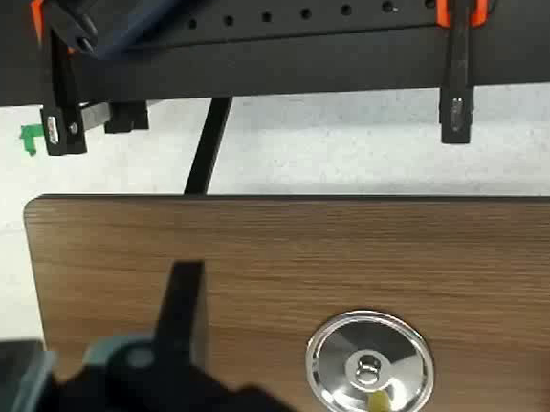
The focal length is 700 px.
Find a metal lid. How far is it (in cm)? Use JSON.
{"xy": [368, 352], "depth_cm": 54.0}
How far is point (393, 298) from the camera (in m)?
0.52
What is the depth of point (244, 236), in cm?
53.8
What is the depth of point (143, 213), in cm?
55.4
